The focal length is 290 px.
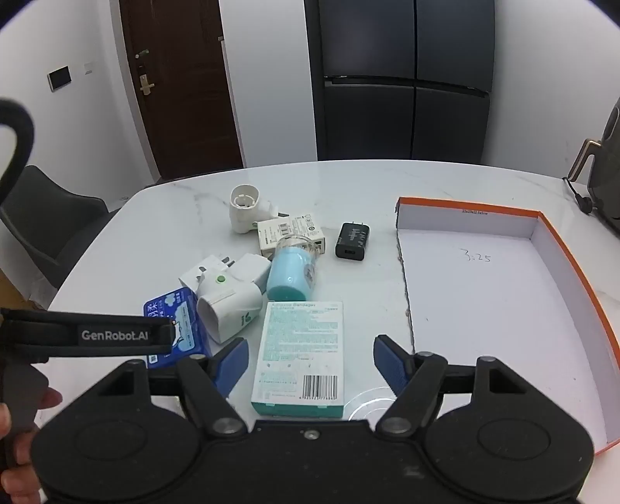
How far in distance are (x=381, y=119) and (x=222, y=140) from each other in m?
1.356

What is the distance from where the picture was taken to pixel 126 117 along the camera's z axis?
1.632 metres

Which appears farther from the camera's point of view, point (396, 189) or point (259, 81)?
point (259, 81)

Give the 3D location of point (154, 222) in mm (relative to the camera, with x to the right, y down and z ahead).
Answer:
(-276, -89, 447)

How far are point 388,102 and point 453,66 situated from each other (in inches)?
14.80

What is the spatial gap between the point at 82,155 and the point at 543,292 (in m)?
2.155

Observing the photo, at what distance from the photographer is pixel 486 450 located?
0.042 meters

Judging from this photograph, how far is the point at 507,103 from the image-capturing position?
3.059 ft

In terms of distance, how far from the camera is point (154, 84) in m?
1.606

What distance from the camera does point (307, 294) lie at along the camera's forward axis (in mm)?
277

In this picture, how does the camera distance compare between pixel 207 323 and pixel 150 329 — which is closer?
pixel 150 329

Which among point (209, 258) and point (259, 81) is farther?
point (259, 81)

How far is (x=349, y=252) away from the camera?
0.336m

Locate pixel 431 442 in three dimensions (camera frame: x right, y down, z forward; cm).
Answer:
(2.4, 3.5, 4.8)

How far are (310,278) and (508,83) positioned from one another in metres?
1.375

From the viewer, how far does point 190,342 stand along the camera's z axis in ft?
0.773

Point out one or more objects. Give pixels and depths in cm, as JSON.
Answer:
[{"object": "open orange-rimmed white box", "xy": [497, 297], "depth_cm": 27.9}, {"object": "teal bandage box", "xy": [300, 355], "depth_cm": 22.4}, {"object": "white carton", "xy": [291, 230], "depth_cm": 35.0}, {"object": "black charger", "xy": [352, 240], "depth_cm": 33.5}, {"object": "light-blue toothpick jar", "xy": [293, 271], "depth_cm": 27.7}]

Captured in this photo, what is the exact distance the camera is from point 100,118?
54.90 inches
